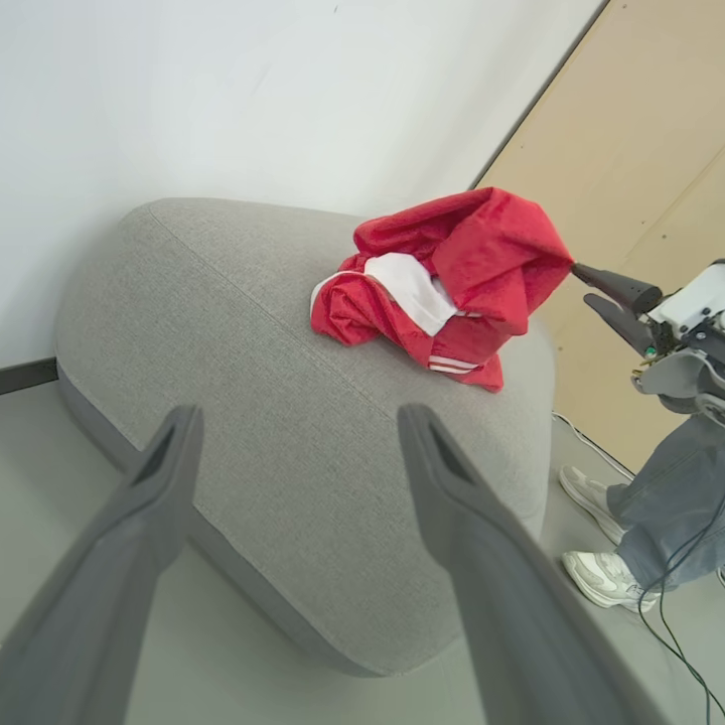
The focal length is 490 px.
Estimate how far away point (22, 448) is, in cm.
56.9
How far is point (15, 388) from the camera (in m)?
0.628
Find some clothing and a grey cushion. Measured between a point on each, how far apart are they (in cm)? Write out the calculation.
Clothing: at (460, 263), depth: about 42.4 cm
Grey cushion: at (183, 328), depth: about 47.6 cm
Difference across the image: about 25.7 cm
Depth difference = 47.6 - 42.4 = 5.2 cm
Straight-line distance = sqrt(difference across the image^2 + depth difference^2) = sqrt(25.7^2 + 5.2^2) = 26.2 cm
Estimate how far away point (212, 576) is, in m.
0.572
